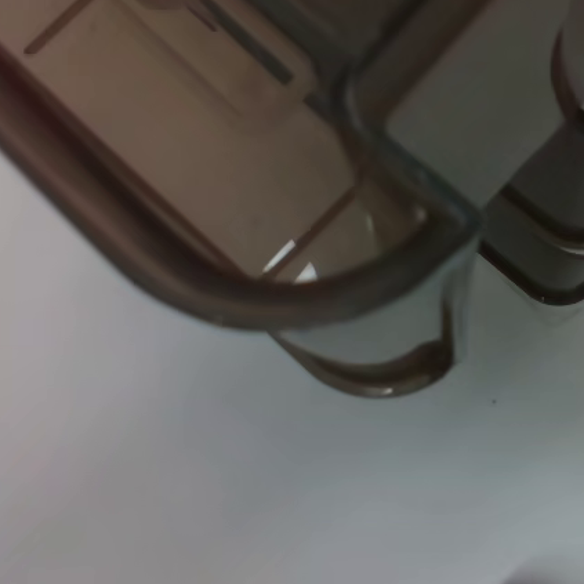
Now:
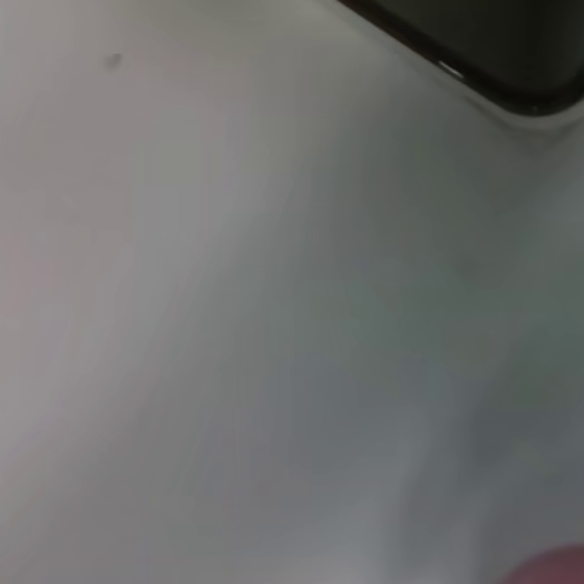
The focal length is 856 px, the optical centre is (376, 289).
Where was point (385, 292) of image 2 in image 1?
[435, 412]
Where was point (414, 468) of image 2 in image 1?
[443, 541]
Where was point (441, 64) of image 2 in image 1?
[490, 259]
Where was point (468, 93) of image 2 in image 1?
[507, 280]
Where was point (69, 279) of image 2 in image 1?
[211, 378]
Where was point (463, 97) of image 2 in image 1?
[503, 280]
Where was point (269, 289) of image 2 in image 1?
[352, 401]
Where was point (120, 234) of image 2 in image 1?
[251, 350]
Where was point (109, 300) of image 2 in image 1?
[238, 396]
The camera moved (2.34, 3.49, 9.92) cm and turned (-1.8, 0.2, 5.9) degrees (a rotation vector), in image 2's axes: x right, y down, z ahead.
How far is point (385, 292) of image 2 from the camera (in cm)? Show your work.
Same point in image 1: (435, 412)
Lens distortion: small
Without the rotation = (435, 412) rotated by (1.8, -0.2, -5.9) degrees = (443, 378)
Parallax in y = 378 - 292 = 86 px
Pixels from centre = 378 - 289 = 89 px
Depth = (focal length · move down - pixels from centre · move ahead) / parallax = (856 · 3.49 - 89 · 9.92) / 86 = (2987.44 - 882.88) / 86 = 2104.56 / 86 = 24.5 cm
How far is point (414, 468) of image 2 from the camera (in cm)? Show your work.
Same point in image 1: (443, 541)
Lens distortion: small
Without the rotation = (443, 541) rotated by (1.8, -0.2, -5.9) degrees = (463, 504)
Parallax in x = 463 - 414 = 49 px
Pixels from centre = 463 - 376 = 87 px
Depth = (focal length · move right - pixels from centre · move ahead) / parallax = (856 · 2.34 - 87 · 9.92) / 49 = (2003.04 - 863.04) / 49 = 1140 / 49 = 23.3 cm
